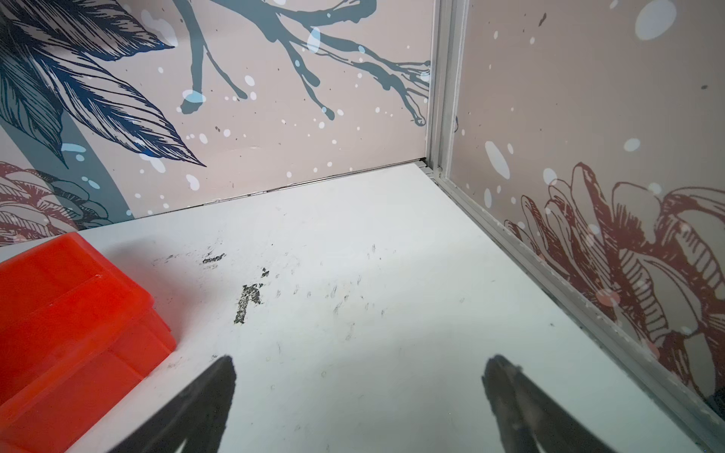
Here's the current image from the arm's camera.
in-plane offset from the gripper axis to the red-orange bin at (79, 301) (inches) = 12.0 to the left, 4.2 down
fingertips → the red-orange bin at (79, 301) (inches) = 14.0
